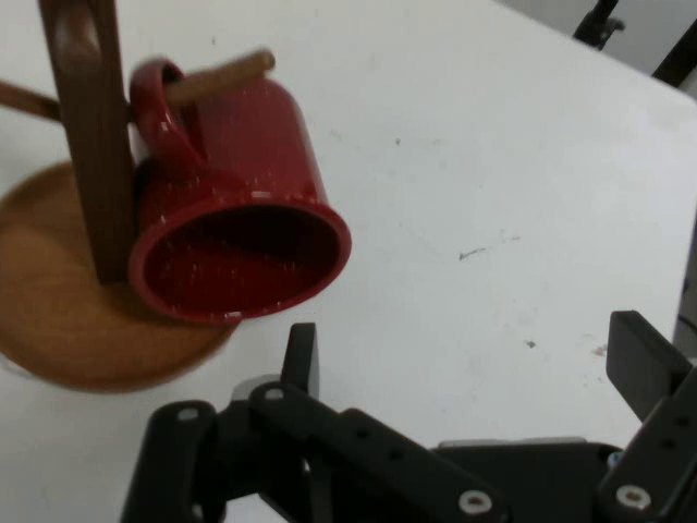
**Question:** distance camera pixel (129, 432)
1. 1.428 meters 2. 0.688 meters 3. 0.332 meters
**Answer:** 3.

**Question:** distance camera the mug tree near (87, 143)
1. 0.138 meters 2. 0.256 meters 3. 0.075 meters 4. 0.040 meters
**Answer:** 2.

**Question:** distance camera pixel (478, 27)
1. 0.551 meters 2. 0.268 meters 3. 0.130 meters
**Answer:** 1.

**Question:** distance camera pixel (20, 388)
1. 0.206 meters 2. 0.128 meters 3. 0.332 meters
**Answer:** 3.

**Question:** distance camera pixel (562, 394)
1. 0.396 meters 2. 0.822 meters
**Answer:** 1.

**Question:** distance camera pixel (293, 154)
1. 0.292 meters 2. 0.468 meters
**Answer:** 1.

